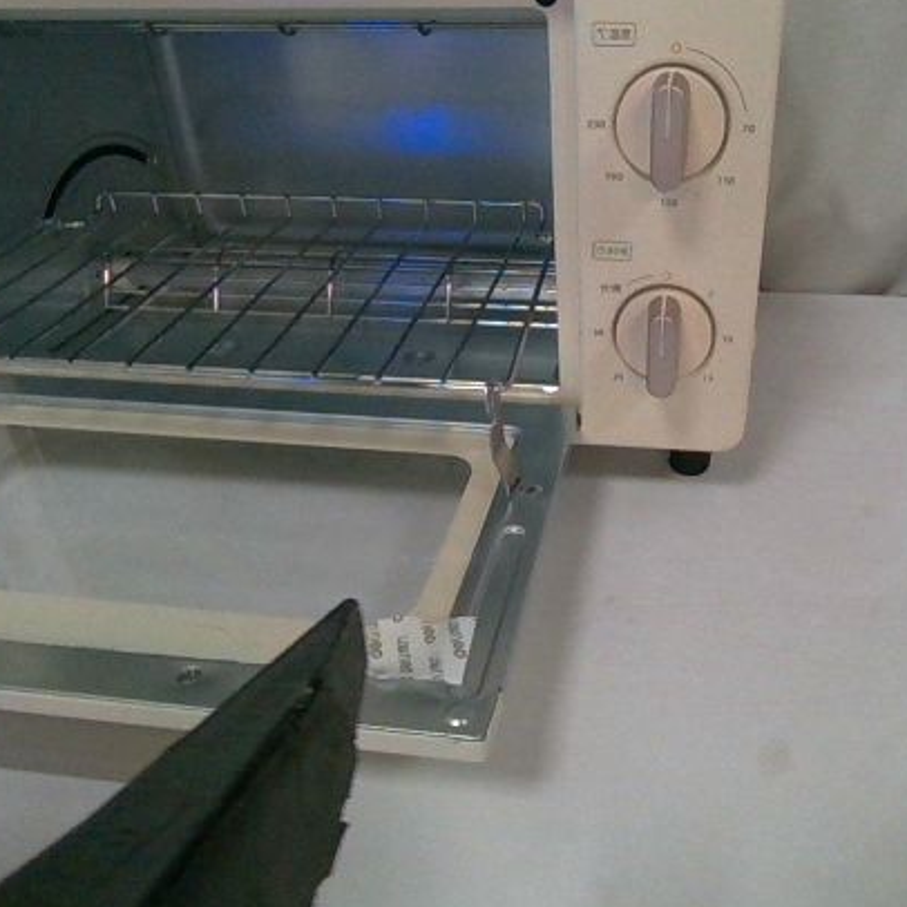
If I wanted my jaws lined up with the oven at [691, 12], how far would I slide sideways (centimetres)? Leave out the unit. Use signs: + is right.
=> +2.5
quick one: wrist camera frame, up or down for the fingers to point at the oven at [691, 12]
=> up
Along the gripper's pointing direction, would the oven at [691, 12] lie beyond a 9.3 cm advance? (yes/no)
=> yes
